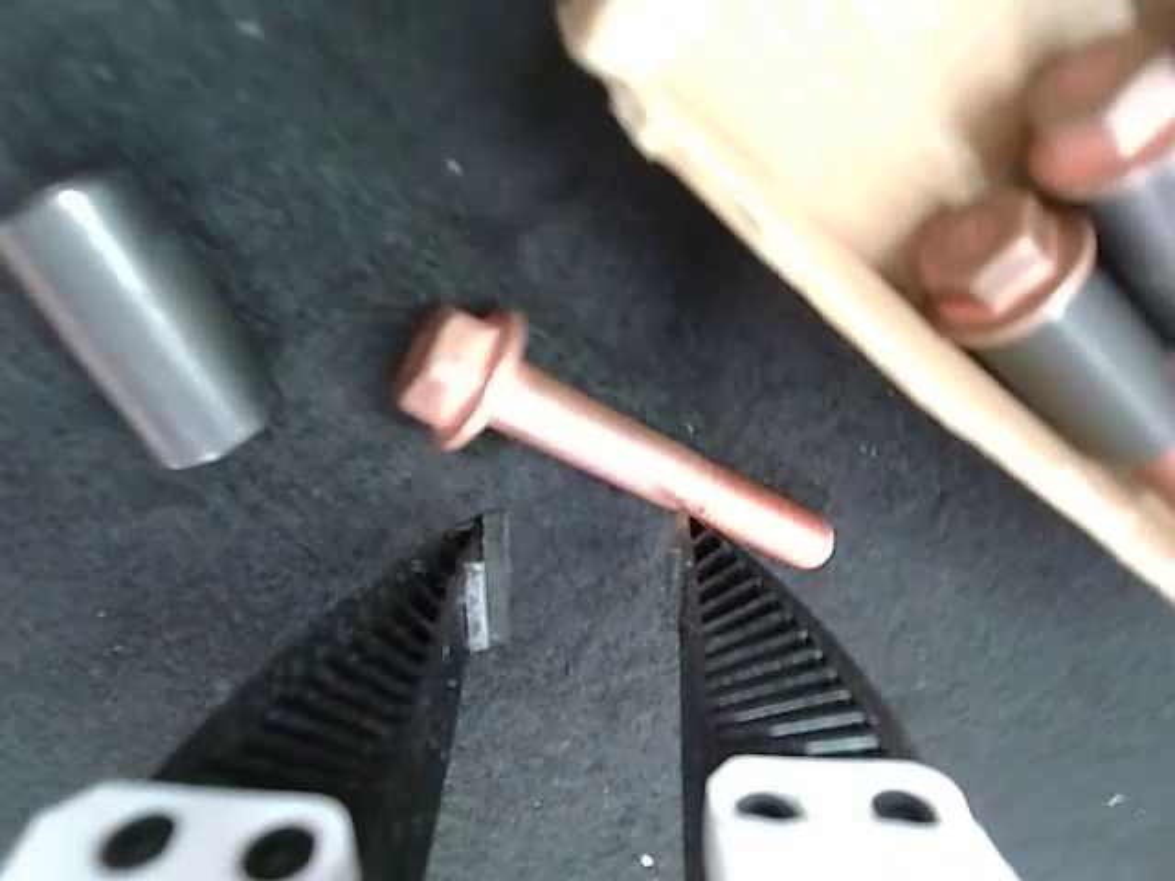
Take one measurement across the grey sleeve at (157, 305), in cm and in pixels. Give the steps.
Actual size ≈ 1.9 cm
Edge pixels: (79, 365), (201, 273)
Apparent size = sqrt((201 - 79)^2 + (365 - 273)^2) = 153 px
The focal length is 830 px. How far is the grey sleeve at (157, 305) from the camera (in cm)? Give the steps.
Depth = focal length * actual size / apparent size = 830 * 1.9 / 153 = 10.3 cm
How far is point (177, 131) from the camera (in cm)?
10.5
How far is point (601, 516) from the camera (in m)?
0.134
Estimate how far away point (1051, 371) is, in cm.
11.4
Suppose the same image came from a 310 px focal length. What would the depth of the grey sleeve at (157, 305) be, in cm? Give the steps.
Depth = focal length * actual size / apparent size = 310 * 1.9 / 153 = 3.8 cm
